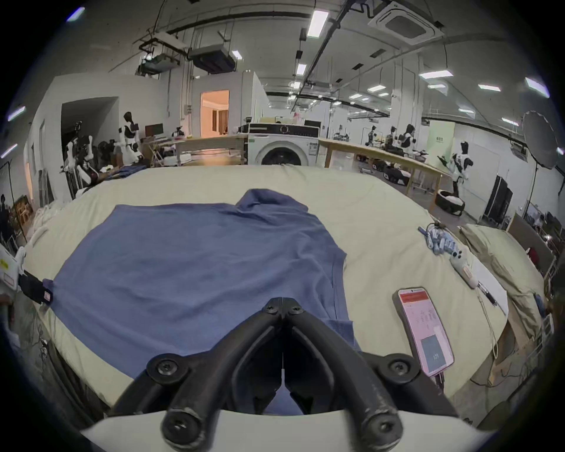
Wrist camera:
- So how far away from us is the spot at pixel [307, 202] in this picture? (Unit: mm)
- 501mm.
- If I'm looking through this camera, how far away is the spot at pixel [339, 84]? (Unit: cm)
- 576.9cm.
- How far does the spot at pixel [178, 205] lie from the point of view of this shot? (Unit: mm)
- 405mm.
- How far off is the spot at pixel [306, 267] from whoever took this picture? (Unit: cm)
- 25.7cm.
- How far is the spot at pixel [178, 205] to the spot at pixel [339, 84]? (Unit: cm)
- 905.6cm.
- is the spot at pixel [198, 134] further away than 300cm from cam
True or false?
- True.
